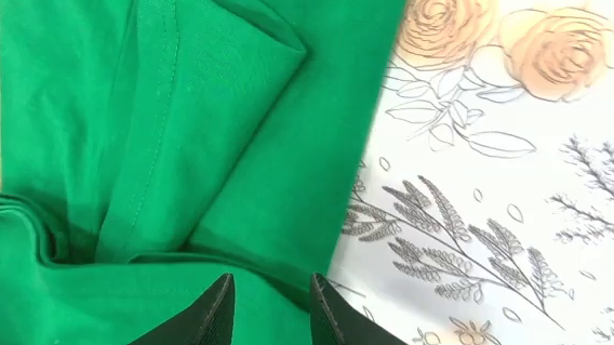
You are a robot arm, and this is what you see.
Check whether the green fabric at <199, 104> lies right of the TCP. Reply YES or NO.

NO.

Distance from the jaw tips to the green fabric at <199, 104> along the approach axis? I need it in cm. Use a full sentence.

Along the gripper's pointing direction, the green fabric at <199, 104> lies ahead of the fingertips by 6.4 cm.

